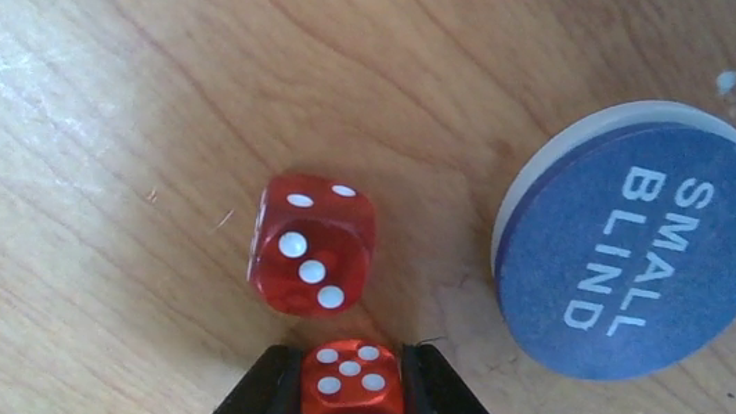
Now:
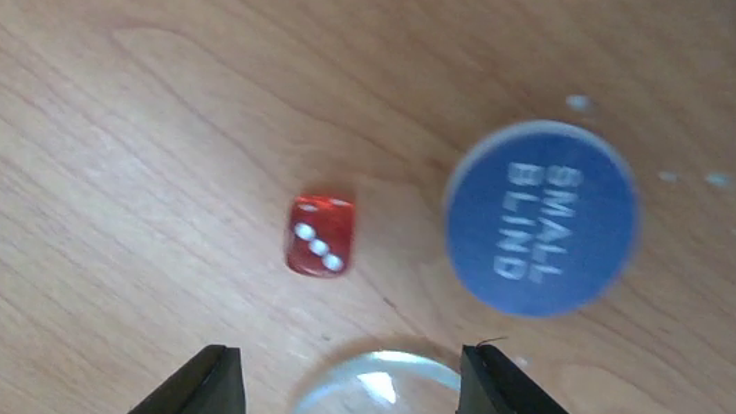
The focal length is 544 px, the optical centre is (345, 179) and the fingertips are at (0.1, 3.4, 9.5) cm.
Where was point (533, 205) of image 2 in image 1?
[638, 230]
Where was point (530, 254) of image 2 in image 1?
[613, 297]
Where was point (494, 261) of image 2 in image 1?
[564, 304]
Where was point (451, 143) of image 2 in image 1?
[535, 118]
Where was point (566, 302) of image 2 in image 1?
[639, 365]
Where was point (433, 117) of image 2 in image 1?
[517, 71]
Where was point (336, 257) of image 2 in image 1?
[336, 288]
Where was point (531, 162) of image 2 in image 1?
[656, 168]
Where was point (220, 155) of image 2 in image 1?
[148, 83]
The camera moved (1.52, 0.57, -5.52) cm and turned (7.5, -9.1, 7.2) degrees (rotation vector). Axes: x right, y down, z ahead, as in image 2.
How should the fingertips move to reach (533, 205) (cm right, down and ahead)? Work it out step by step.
Same point in image 1: (638, 230)
Lens distortion: small
Without the rotation = (638, 230) rotated by (-7.5, 9.1, -7.2) degrees = (777, 265)
Shift in x = 777 - 533 = 244 px
Pixels from centre = 777 - 345 = 432 px
Depth = (focal length * move right - pixels from centre * move ahead) / shift = (544 * 1.52 - 432 * (-5.52)) / 244 = (826.88 - (-2384.64)) / 244 = 3211.52 / 244 = 13.2 cm
Right of the camera = (x - centre x) * depth / focal length = (533 - 345) * 13.2 / 544 = 4.6 cm
Down from the camera = (y - centre y) * depth / focal length = (205 - 179) * 13.2 / 544 = 0.6 cm
From the fingertips = (right, down, depth) - fingertips = (4.6, 0.6, 13.2) - (0.1, 3.4, 9.5) = (4.5, -2.8, 3.7) cm
Would the fingertips close on that exact spot? no
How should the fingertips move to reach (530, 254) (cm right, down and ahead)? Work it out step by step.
Same point in image 1: (613, 297)
Lens distortion: small
Without the rotation = (613, 297) rotated by (-7.5, 9.1, -7.2) degrees = (763, 345)
Shift in x = 763 - 530 = 233 px
Pixels from centre = 763 - 345 = 418 px
Depth = (focal length * move right - pixels from centre * move ahead) / shift = (544 * 1.52 - 418 * (-5.52)) / 233 = (826.88 - (-2307.36)) / 233 = 3134.24 / 233 = 13.5 cm
Right of the camera = (x - centre x) * depth / focal length = (530 - 345) * 13.5 / 544 = 4.6 cm
Down from the camera = (y - centre y) * depth / focal length = (254 - 179) * 13.5 / 544 = 1.9 cm
From the fingertips = (right, down, depth) - fingertips = (4.6, 1.9, 13.5) - (0.1, 3.4, 9.5) = (4.5, -1.5, 4.0) cm
Would the fingertips close on that exact spot? no
